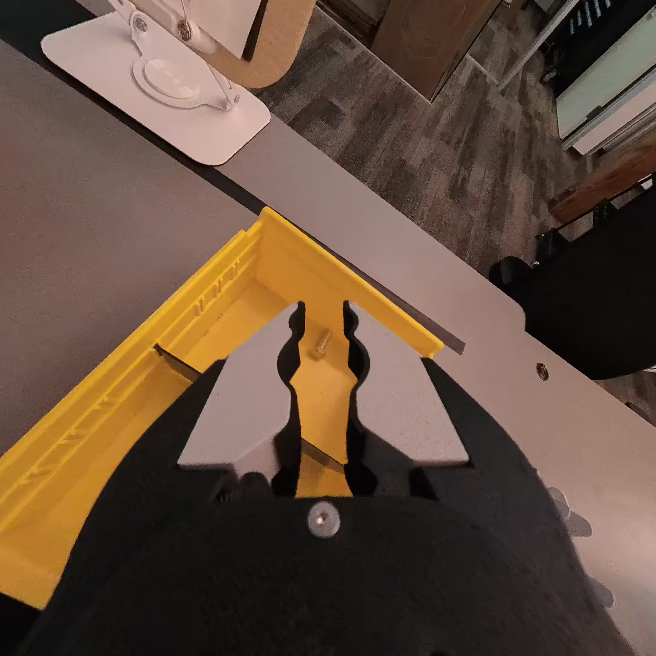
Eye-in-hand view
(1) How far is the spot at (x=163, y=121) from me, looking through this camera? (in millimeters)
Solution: 341
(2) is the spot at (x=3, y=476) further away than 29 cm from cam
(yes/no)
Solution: no
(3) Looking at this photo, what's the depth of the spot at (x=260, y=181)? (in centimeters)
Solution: 37.5
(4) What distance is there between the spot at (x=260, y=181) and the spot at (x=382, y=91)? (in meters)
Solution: 2.184
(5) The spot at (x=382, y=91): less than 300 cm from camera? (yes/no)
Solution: yes
